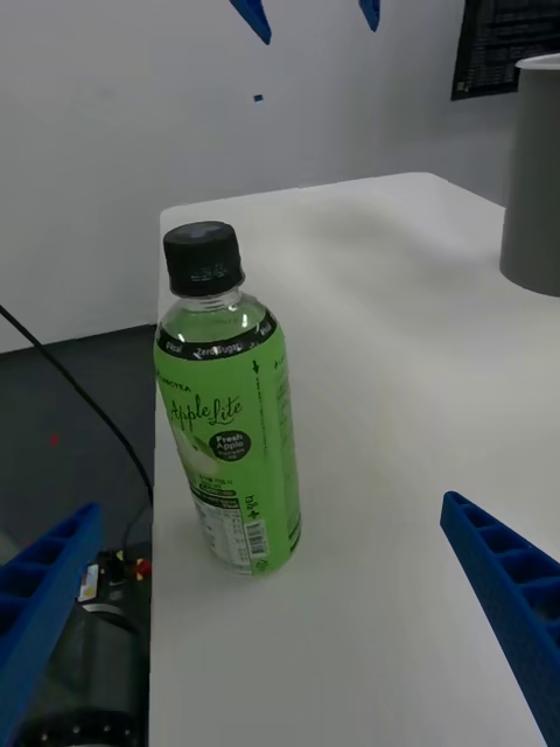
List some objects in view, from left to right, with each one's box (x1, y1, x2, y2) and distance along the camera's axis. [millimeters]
1. green plastic bottle: [155, 222, 301, 574], 191 mm
2. gray cylindrical container: [501, 54, 560, 296], 531 mm

